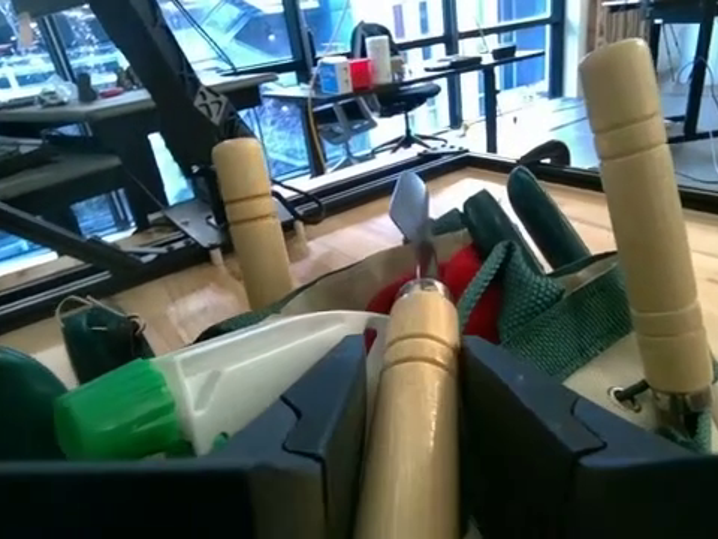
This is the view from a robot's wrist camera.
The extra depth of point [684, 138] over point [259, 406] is 3.01m.
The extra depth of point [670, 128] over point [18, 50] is 0.55m.
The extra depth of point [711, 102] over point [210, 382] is 3.14m.
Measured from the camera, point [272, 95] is 2.59m away.
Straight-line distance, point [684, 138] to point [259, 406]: 3.81m.
